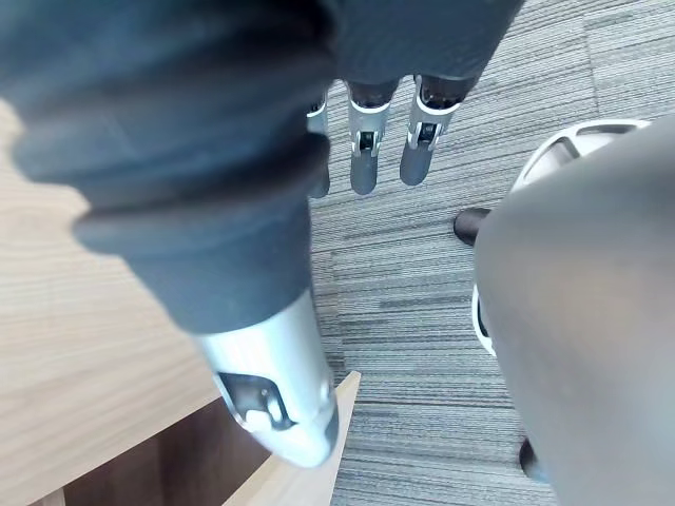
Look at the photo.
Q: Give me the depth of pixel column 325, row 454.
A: 8.1 cm.
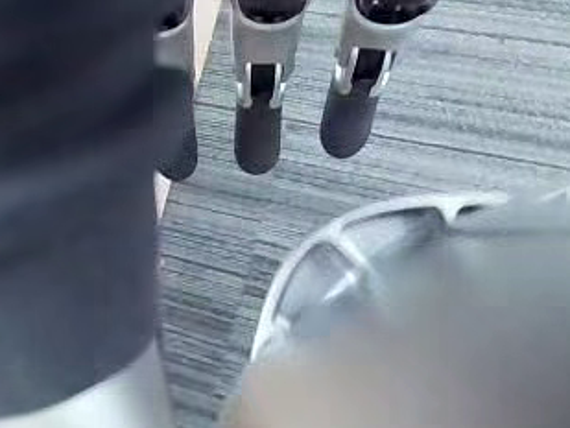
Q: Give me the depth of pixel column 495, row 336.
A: 9.8 cm.
